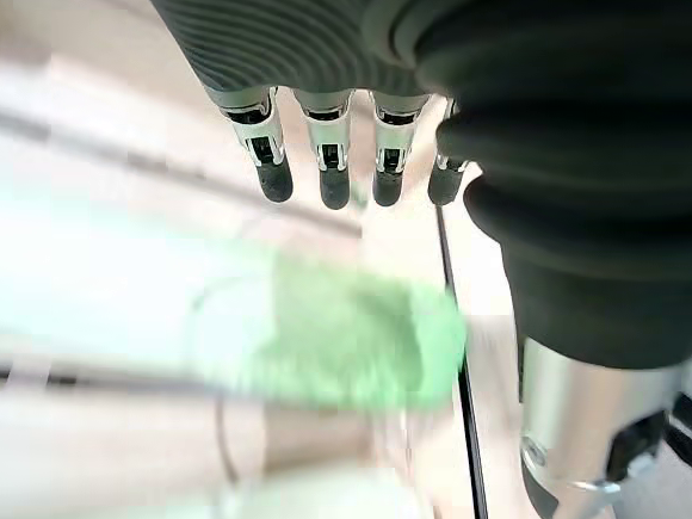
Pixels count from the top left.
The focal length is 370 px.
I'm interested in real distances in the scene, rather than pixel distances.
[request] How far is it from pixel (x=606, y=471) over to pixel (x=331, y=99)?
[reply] 13.1 cm
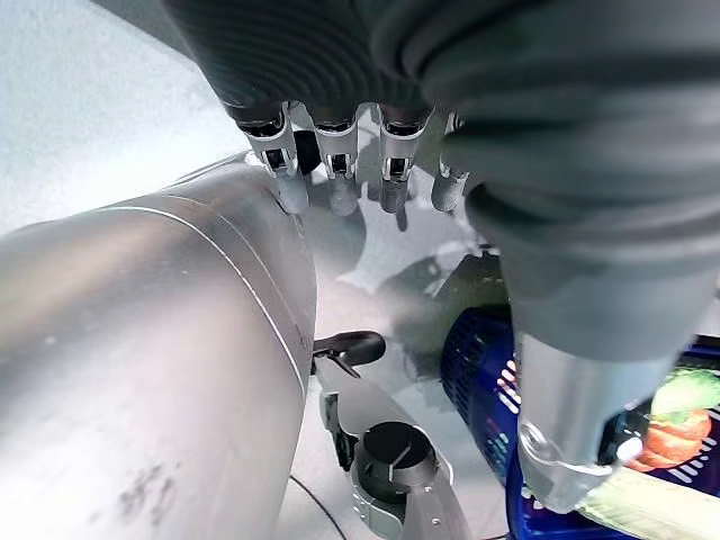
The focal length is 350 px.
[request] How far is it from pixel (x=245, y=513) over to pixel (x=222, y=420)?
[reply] 3.0 cm
